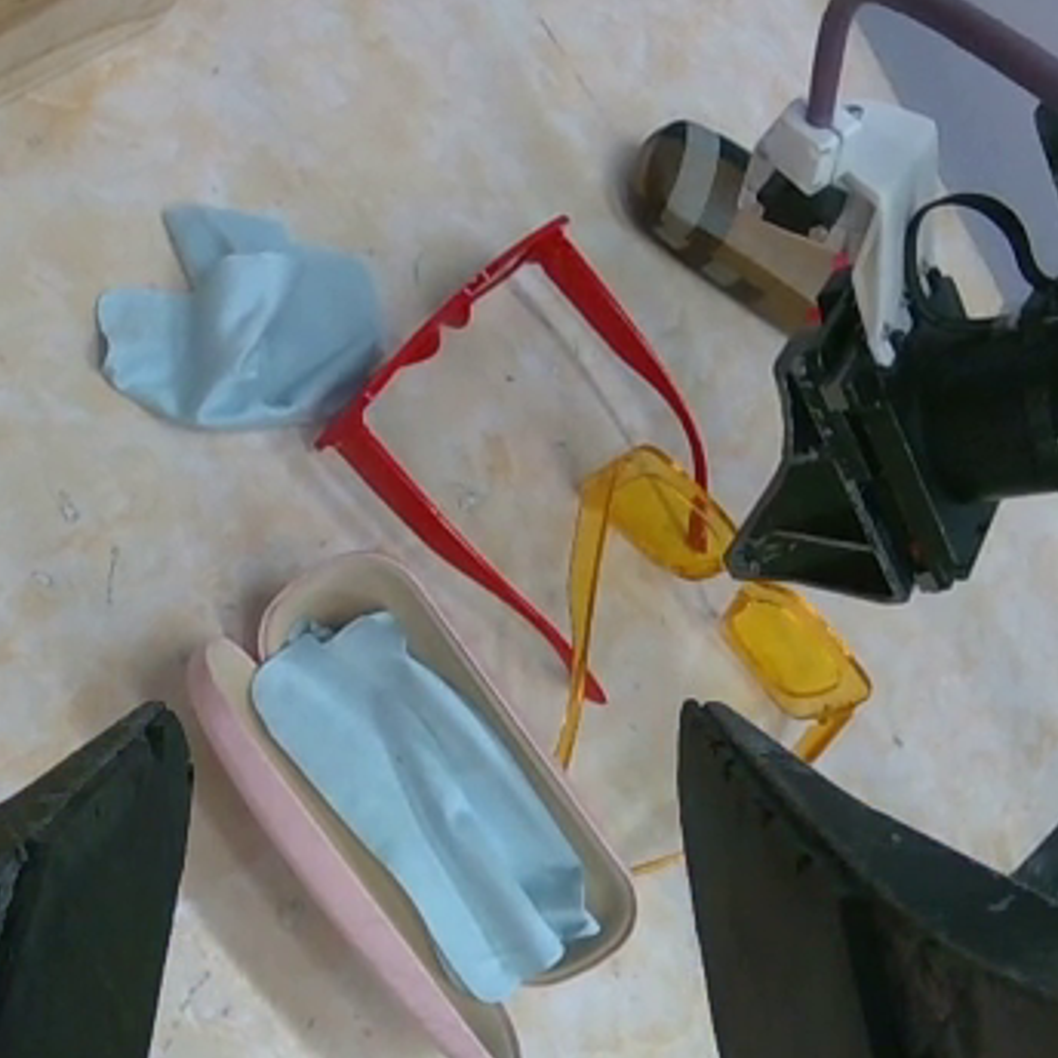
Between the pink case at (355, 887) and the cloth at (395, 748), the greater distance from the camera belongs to the cloth.
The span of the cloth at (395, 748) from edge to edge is 5.5 cm.
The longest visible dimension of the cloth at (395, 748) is 13.6 cm.
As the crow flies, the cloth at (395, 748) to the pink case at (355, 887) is 6.7 cm.
